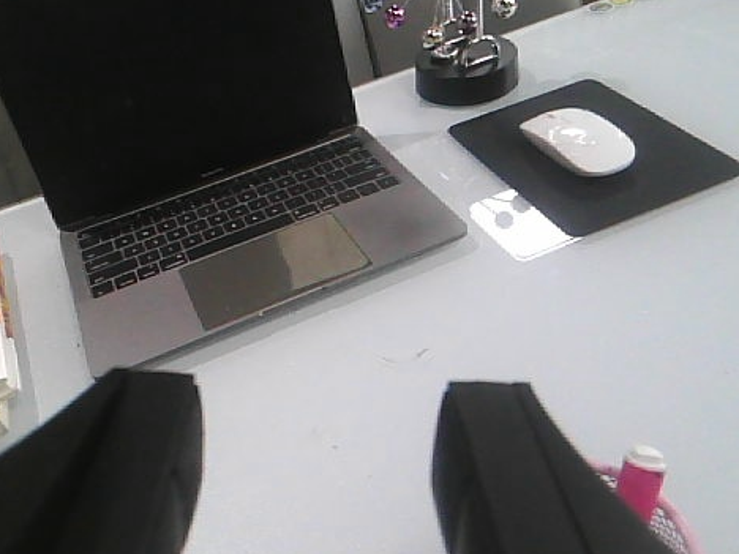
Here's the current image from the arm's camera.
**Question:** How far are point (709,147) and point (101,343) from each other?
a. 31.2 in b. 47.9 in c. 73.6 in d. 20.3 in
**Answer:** d. 20.3 in

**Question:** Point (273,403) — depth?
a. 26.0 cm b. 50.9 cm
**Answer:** b. 50.9 cm

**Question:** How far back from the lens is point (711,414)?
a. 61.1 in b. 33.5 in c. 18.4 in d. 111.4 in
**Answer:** c. 18.4 in

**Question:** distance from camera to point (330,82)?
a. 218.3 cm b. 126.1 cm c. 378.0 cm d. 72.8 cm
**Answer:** d. 72.8 cm

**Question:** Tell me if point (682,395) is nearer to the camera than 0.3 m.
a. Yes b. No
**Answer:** b. No

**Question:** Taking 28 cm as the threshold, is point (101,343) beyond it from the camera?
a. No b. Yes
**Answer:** b. Yes

